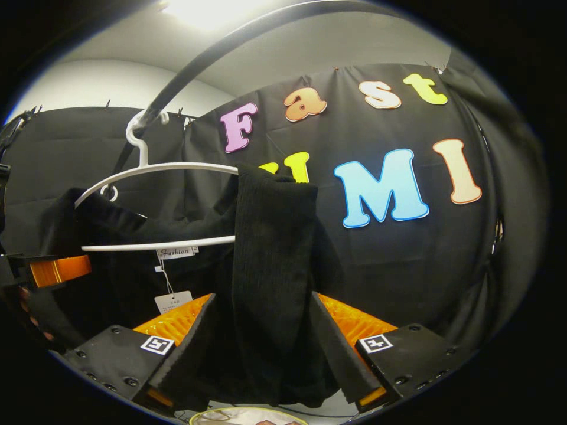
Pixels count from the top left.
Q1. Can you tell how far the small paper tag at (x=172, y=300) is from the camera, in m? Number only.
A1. 0.186

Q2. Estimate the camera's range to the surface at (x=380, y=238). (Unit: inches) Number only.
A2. 26.2

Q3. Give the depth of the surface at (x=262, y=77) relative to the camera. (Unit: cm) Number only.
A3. 221.8

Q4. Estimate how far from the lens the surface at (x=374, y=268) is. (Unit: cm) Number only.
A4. 66.4

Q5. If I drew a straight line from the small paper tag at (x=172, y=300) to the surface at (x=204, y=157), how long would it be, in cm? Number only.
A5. 114.4

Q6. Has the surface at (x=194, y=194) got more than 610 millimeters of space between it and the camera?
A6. yes

